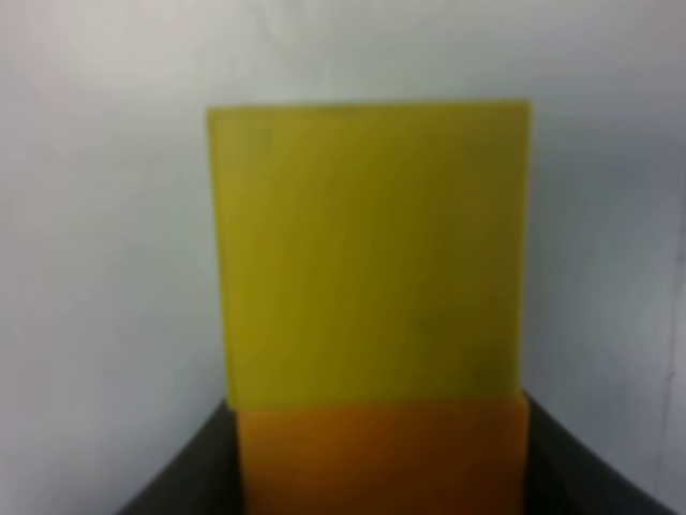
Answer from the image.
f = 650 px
Query: Any idea how wide the loose yellow block at <370, 252> is?
Result: 1.6 in.
Query: What's the straight distance from the orange block at <381, 456> over to the loose yellow block at <370, 252>?
Result: 1.2 in.
Query: The loose yellow block at <370, 252> — depth?
Result: 3.5 in.
